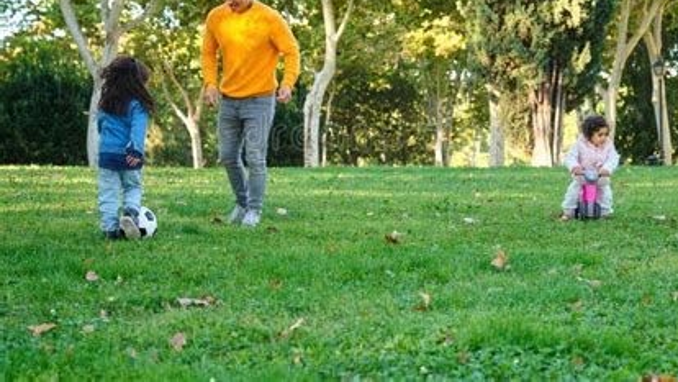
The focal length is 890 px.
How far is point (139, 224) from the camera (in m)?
6.684
